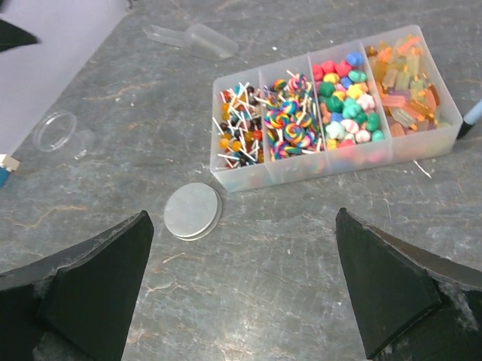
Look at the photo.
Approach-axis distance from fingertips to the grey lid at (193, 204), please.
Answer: 0.179 metres ahead.
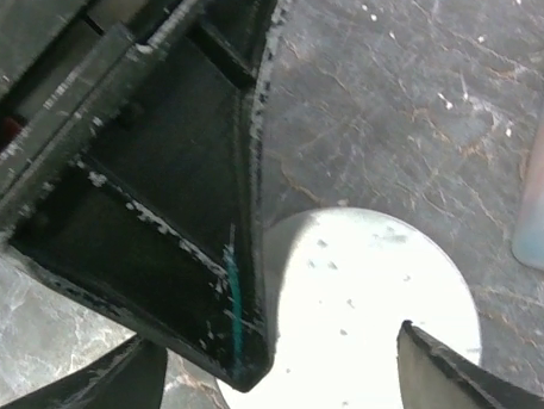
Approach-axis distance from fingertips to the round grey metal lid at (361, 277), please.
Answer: 0.018 metres ahead.
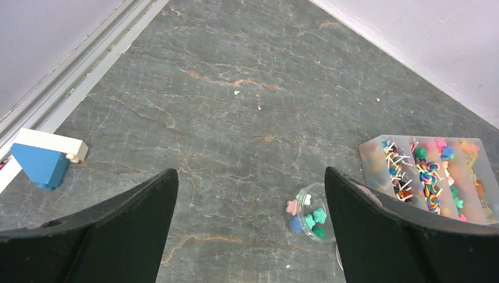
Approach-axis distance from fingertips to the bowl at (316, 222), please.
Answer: 0.077 metres ahead.
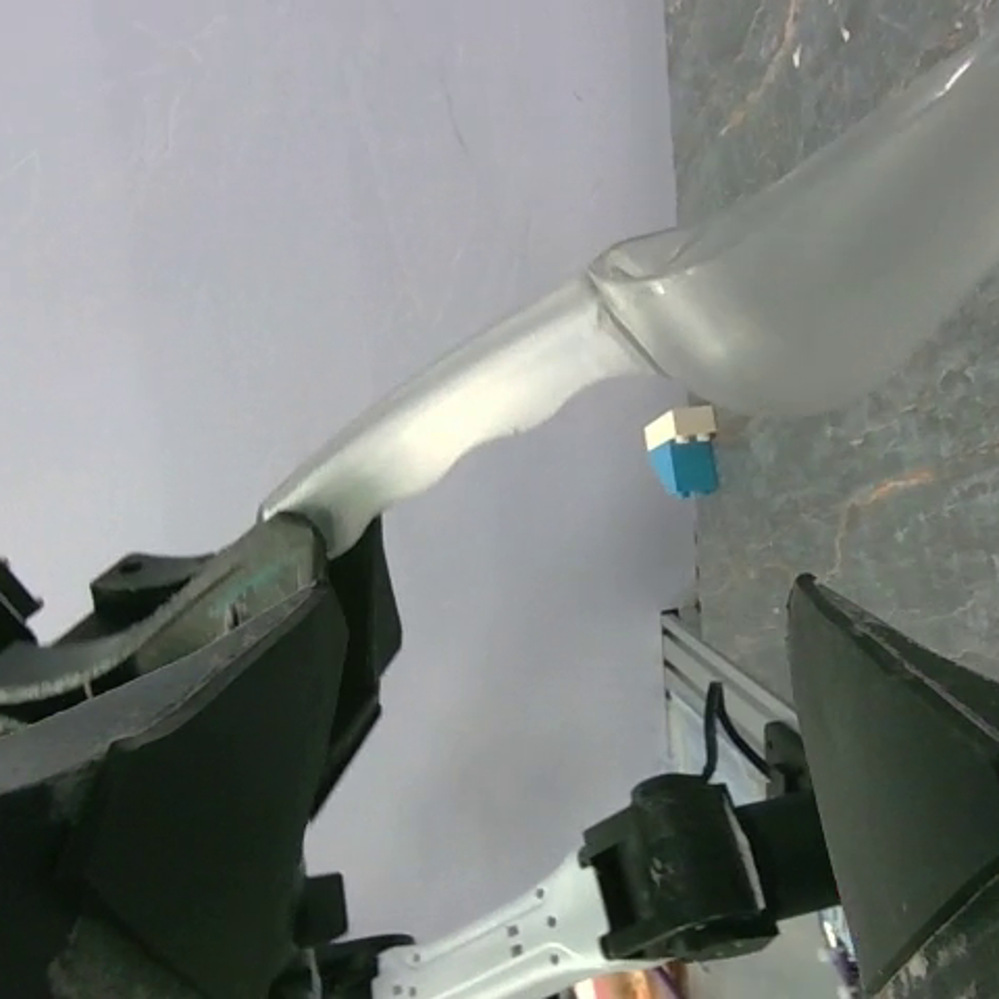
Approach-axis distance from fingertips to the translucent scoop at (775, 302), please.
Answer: 0.037 metres ahead.
